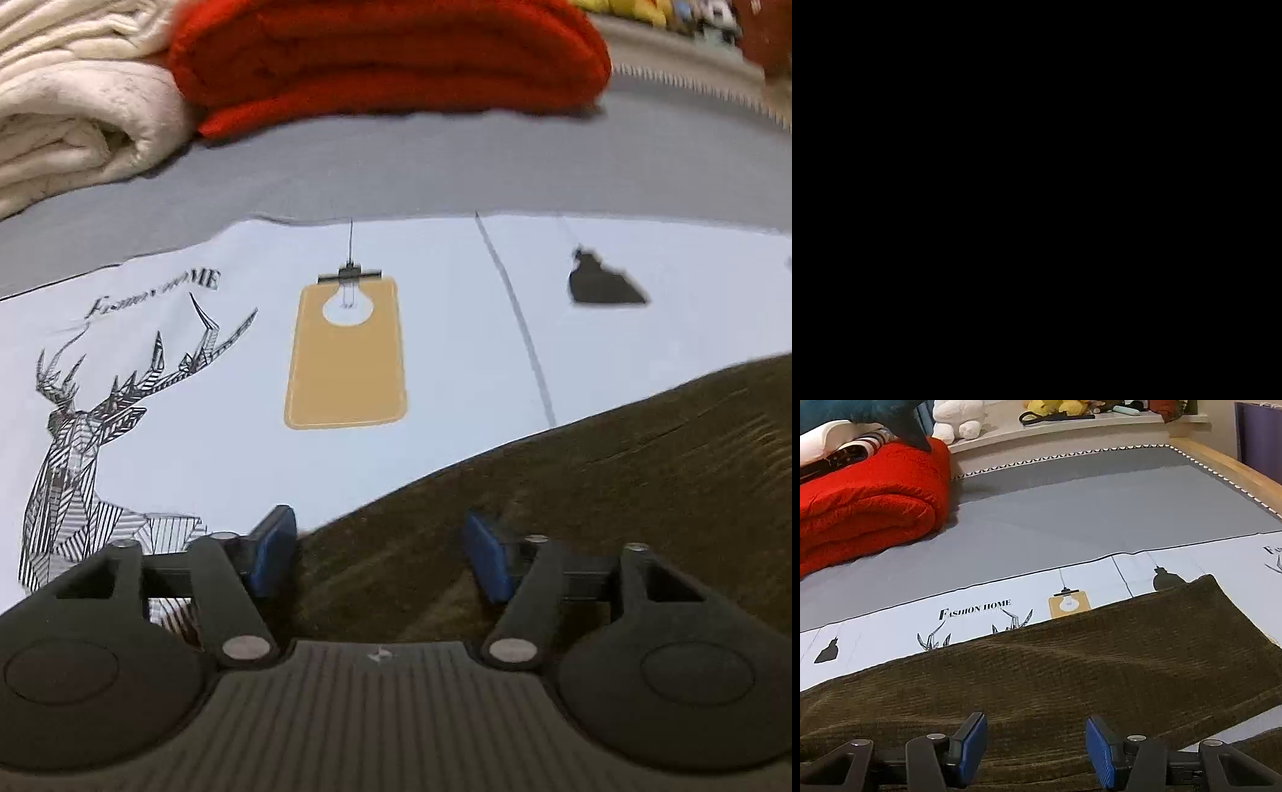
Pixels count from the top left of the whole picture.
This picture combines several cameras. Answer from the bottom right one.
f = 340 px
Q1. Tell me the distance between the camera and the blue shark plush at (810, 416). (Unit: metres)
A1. 0.824 m

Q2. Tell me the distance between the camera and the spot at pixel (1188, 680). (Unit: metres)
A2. 0.367 m

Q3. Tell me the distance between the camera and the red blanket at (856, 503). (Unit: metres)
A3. 0.779 m

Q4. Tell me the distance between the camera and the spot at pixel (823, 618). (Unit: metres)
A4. 0.678 m

